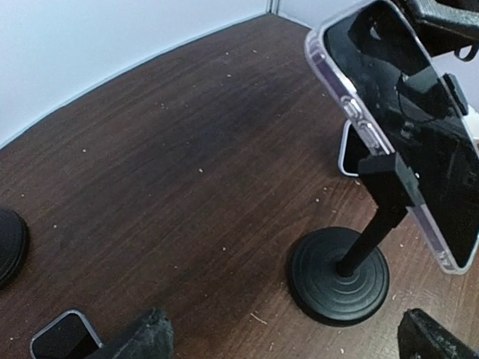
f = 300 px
**Question:** Sweeping sideways from the photo's centre, which direction gets you to the edge without ever passing the black stand near (337, 270), right or left?
**Answer:** Left

**Question:** Should someone behind the camera, looking the same way, grab the black stand near (337, 270) with their left or right hand if they want to reach across their body?
**Answer:** Left

**Question:** Sliding the camera sideways to get the phone near (69, 338) out of the shot quickest, which way should it move, left or right?
**Answer:** Right

